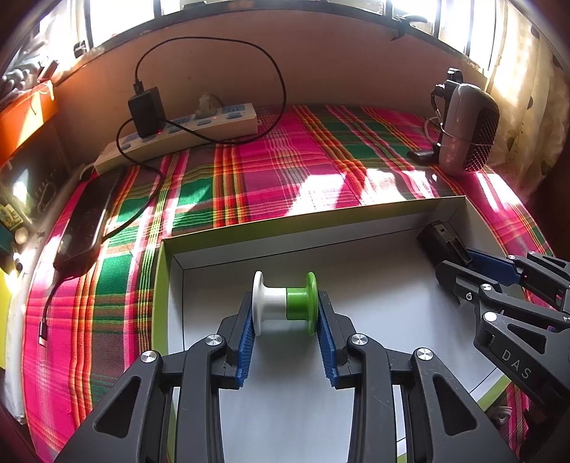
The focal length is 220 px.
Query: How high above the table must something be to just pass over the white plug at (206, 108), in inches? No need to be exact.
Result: 2
